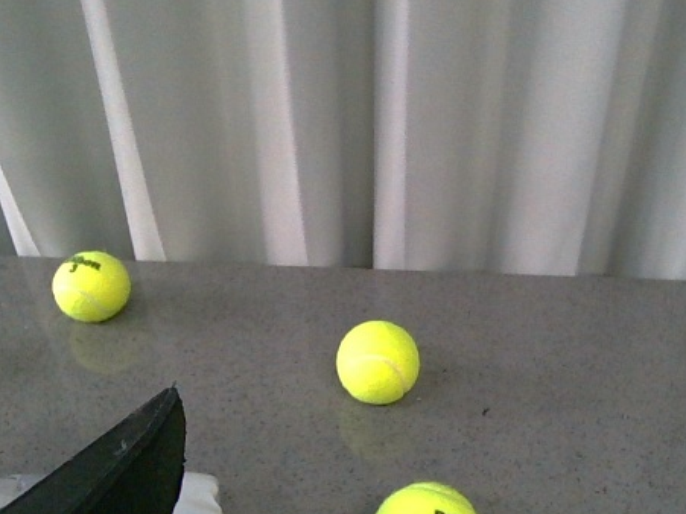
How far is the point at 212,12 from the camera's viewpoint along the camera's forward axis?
2.023 ft

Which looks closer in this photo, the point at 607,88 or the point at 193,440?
the point at 193,440

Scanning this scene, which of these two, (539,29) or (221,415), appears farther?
(539,29)

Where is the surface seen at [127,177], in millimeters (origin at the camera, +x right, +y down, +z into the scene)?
(-238, -88, 685)

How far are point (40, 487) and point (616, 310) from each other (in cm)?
63.3

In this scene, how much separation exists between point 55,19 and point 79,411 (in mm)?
398

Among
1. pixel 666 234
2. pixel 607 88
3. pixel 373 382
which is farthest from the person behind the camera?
pixel 666 234

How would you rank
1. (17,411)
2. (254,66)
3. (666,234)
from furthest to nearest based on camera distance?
1. (666,234)
2. (254,66)
3. (17,411)

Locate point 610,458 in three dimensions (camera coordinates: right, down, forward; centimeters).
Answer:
(20.2, 15.3, 44.1)

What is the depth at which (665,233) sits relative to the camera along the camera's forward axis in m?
0.674

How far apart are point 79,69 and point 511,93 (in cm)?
45.4

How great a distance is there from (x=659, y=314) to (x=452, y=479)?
12.79 inches

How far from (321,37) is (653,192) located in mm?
403

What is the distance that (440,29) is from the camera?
1.861ft

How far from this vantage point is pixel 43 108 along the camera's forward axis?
0.678 meters

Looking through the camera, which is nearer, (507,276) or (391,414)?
(391,414)

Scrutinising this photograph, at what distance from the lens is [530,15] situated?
0.572m

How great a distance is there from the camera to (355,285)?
684 mm

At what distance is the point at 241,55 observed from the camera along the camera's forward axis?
0.628 meters

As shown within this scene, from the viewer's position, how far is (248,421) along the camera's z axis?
1.616ft

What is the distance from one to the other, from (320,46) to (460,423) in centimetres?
37.6

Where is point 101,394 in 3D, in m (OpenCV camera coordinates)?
(-0.208, 0.119, 0.530)

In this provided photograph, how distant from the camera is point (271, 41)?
589 mm
